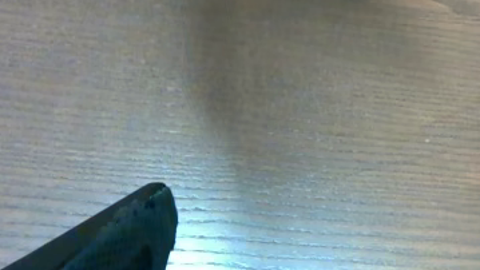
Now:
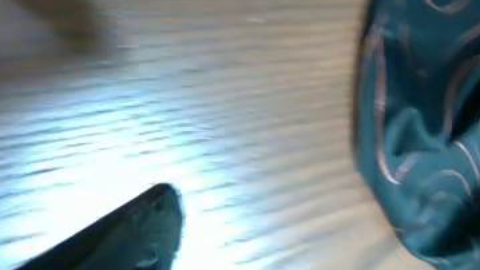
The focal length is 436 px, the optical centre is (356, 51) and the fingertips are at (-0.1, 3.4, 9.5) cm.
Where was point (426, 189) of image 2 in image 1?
out of view
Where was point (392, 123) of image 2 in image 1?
out of view
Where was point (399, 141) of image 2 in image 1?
out of view
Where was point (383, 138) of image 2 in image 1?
out of view
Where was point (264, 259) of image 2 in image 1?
out of view
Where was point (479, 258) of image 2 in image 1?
out of view
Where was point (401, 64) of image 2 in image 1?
out of view
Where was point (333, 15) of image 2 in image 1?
[473, 145]
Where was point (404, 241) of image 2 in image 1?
out of view
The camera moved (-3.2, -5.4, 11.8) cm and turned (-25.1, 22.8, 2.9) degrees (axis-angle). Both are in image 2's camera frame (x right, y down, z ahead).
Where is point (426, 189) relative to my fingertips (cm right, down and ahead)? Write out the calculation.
Match in image 1: out of view, so can't triangulate
Estimated depth ≈ 21.4 cm
Right of the camera = (x - centre x) * depth / focal length = (426 - 356) * 21.4 / 436 = 3.4 cm
Down from the camera = (y - centre y) * depth / focal length = (189 - 51) * 21.4 / 436 = 6.8 cm
Offset = (right, down, depth) - fingertips = (3.4, 6.8, 21.4) - (-0.1, 3.4, 9.5) = (3.5, 3.4, 11.9) cm
Between the fingers? no
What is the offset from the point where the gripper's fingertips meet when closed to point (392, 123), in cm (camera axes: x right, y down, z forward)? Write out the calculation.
Match in image 1: out of view, so can't triangulate
Estimated depth ≈ 18.4 cm
Right of the camera = (x - centre x) * depth / focal length = (392 - 356) * 18.4 / 436 = 1.5 cm
Down from the camera = (y - centre y) * depth / focal length = (123 - 51) * 18.4 / 436 = 3.0 cm
Offset = (right, down, depth) - fingertips = (1.5, 3.0, 18.4) - (-0.1, 3.4, 9.5) = (1.6, -0.4, 8.9) cm
Between the fingers? no
